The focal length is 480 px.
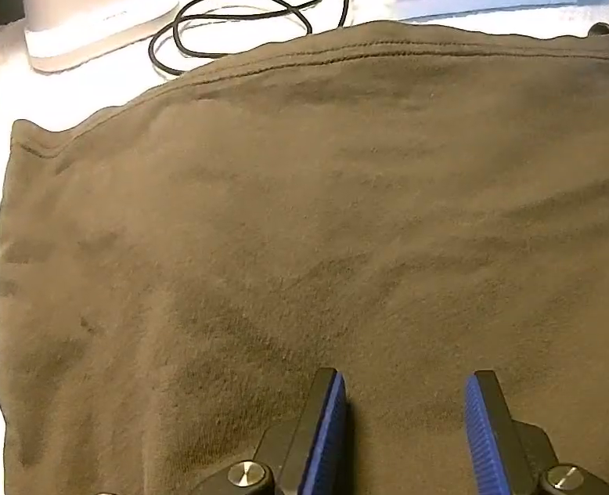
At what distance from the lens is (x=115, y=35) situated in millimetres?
250

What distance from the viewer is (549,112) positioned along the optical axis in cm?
19.1

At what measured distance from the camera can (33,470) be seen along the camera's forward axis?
0.363 feet

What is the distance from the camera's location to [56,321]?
13.9 centimetres

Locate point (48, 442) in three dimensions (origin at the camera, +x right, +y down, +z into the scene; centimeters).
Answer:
(-7.5, 5.3, 11.5)

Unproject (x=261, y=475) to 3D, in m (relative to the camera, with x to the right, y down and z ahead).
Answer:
(-0.009, 0.040, 0.080)

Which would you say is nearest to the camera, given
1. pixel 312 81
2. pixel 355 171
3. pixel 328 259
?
pixel 328 259

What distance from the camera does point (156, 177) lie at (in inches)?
6.55

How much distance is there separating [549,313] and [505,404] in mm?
54

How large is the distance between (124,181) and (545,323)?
0.15 meters

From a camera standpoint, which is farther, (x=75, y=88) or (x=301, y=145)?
(x=75, y=88)

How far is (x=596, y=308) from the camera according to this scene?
0.443ft

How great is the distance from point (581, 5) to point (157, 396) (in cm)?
38.7

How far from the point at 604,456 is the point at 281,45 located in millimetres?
198

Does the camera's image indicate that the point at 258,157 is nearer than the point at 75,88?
Yes

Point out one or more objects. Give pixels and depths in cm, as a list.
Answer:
- dark garment [449,232]: 15.4 cm

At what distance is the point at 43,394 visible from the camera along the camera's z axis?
0.12 meters

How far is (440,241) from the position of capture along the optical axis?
152mm
